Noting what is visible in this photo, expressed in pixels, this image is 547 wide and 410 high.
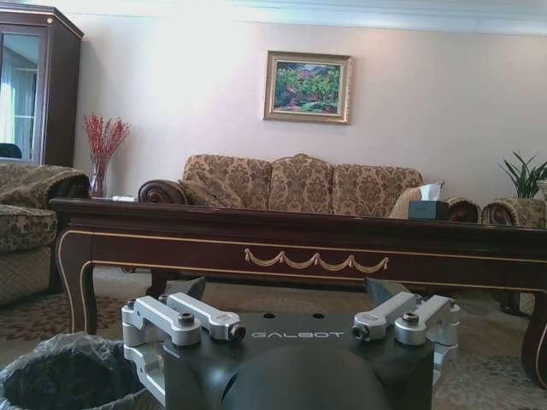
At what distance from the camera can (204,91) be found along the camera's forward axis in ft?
10.346

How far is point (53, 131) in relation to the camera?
2.858m

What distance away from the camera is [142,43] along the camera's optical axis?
3162 millimetres

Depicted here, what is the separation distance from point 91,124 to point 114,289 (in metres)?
1.717

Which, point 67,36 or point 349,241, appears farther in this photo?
point 67,36

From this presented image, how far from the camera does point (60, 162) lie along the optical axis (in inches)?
117.05

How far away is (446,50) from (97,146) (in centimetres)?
333.0

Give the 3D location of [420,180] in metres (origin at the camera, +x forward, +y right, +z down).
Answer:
(2.768, 1.251, -0.219)

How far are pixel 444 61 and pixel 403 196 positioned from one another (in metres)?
1.499

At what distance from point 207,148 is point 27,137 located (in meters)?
1.525

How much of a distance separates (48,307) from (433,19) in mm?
3753

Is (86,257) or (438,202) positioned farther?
(438,202)

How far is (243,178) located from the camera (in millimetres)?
2817

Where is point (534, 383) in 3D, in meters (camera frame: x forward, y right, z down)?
(1.069, 0.853, 0.570)

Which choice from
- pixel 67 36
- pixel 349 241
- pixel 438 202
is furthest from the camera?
pixel 67 36

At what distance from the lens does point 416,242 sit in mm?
1046

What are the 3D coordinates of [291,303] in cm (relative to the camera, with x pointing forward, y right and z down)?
(185.3, 12.0, 53.6)

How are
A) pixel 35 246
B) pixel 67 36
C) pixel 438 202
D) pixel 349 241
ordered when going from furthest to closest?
pixel 67 36 → pixel 35 246 → pixel 438 202 → pixel 349 241

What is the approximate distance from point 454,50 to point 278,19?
5.518 ft

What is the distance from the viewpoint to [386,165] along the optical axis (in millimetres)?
3124

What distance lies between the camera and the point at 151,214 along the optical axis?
104.0 centimetres

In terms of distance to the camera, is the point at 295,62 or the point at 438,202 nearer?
the point at 438,202

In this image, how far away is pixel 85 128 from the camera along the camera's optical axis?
316.9 centimetres
